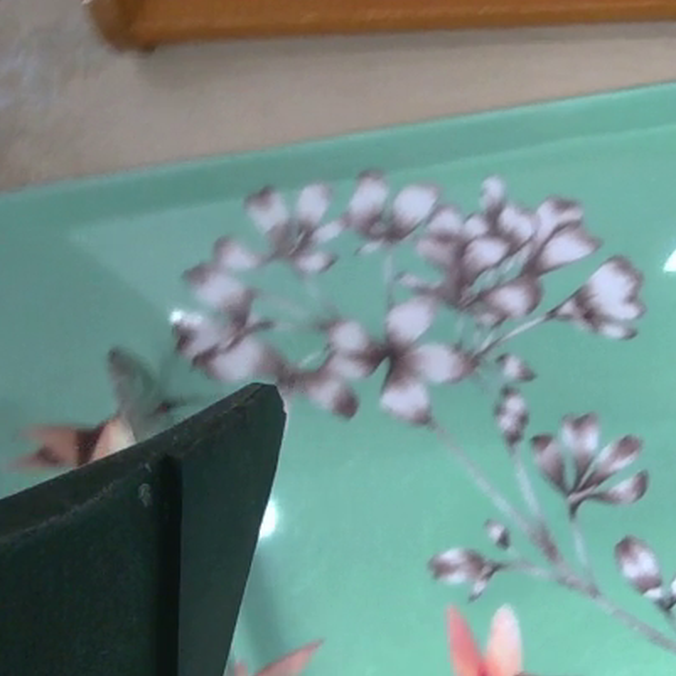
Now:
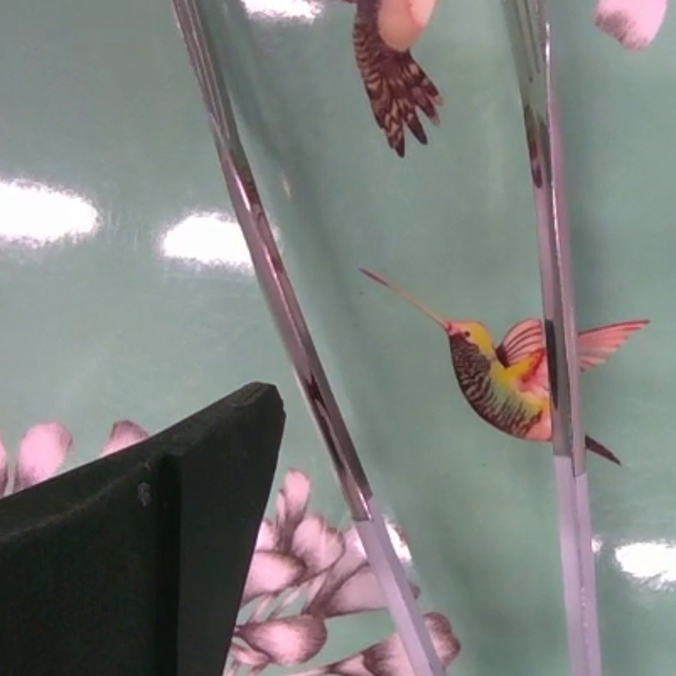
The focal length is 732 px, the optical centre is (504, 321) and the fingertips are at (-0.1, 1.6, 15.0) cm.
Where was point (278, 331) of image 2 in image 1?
out of view
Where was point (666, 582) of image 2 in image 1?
out of view
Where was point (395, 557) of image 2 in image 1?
out of view
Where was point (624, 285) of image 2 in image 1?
[297, 615]
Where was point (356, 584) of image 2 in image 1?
out of view
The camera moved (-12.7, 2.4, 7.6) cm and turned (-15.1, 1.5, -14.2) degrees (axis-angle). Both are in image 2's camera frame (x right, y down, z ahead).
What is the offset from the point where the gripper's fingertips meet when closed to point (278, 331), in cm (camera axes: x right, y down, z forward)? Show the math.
In image 1: out of view, so can't triangulate
Depth: about 18.8 cm
Right of the camera = (x - centre x) * depth / focal length = (278 - 504) * 18.8 / 732 = -5.8 cm
Down from the camera = (y - centre y) * depth / focal length = (331 - 321) * 18.8 / 732 = 0.3 cm
Offset = (right, down, depth) - fingertips = (-5.8, 0.3, 18.8) - (-0.1, 1.6, 15.0) = (-5.7, -1.3, 3.8) cm
Between the fingers? no
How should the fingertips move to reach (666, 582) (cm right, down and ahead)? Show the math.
In image 1: out of view, so can't triangulate
Depth: about 20.2 cm
Right of the camera = (x - centre x) * depth / focal length = (666 - 504) * 20.2 / 732 = 4.5 cm
Down from the camera = (y - centre y) * depth / focal length = (582 - 321) * 20.2 / 732 = 7.2 cm
Offset = (right, down, depth) - fingertips = (4.5, 7.2, 20.2) - (-0.1, 1.6, 15.0) = (4.6, 5.6, 5.2) cm
Between the fingers? no
